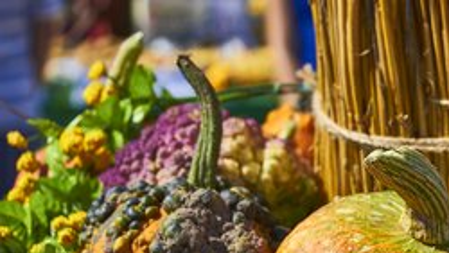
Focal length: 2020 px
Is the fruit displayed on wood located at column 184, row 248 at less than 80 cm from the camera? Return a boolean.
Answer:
false
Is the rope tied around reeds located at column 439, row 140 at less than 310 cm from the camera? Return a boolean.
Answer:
true
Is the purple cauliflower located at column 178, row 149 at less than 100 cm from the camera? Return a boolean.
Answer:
false
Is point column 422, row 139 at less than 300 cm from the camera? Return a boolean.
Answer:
true
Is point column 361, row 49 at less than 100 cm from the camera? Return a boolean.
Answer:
false
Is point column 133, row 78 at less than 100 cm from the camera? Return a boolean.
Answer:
false
